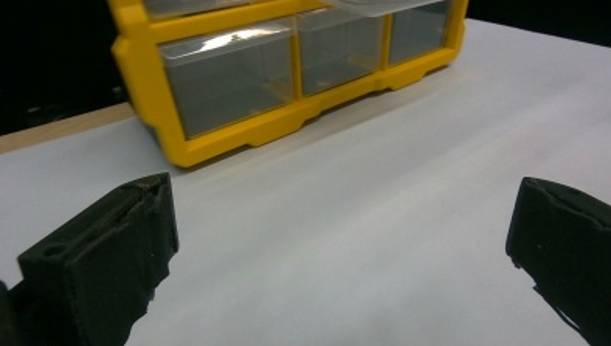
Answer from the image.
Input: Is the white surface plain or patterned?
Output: Plain
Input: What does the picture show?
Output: A yellow-framed organiser with clear drawers stands on a white surface, with two dark gripper fingers in the foreground.
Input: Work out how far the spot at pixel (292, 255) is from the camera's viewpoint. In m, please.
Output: As far as I can tell, the spot at pixel (292, 255) is 0.220 m from the camera.
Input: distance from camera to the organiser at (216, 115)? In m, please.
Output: From the lens, the organiser at (216, 115) is about 0.295 m away.
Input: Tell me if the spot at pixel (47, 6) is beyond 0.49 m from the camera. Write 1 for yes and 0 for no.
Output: 1
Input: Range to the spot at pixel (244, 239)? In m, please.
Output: Measured from the camera, the spot at pixel (244, 239) is 0.233 m away.
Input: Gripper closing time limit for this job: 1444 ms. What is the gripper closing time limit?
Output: 1444 ms
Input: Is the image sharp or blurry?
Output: Blurry
